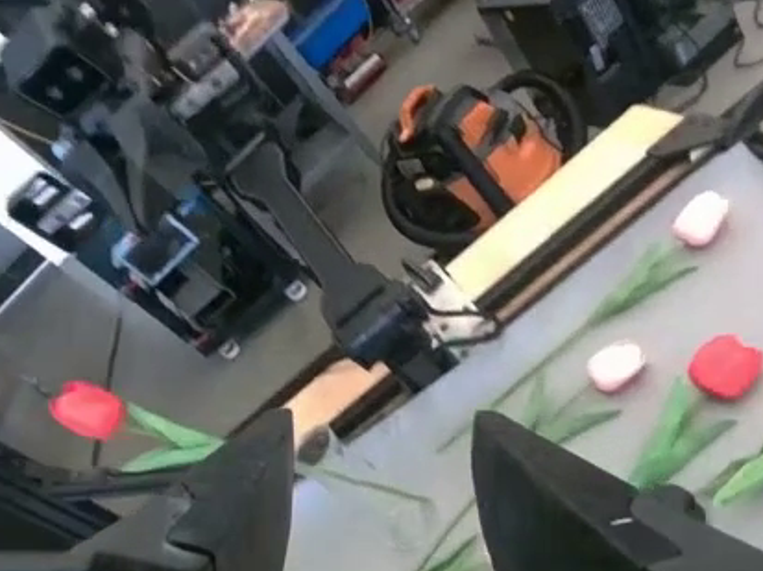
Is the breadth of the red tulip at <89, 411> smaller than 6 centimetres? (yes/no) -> Yes
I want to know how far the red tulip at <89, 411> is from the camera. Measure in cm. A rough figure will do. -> 39 centimetres
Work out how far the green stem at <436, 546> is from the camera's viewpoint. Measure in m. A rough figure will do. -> 0.52 metres
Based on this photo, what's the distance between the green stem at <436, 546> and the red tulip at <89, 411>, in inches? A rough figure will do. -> 12 inches
